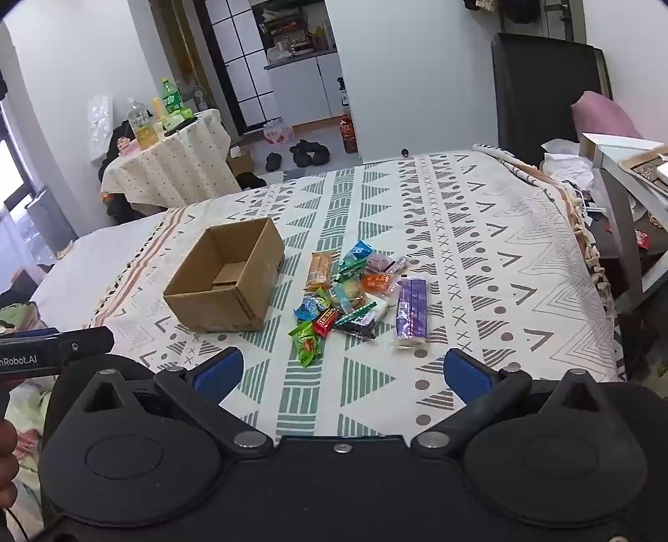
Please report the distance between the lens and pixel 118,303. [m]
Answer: 0.649 m
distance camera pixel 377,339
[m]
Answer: 0.421 m
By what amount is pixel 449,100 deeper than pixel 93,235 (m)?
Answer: 0.350 m
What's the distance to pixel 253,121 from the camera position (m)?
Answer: 3.161 m
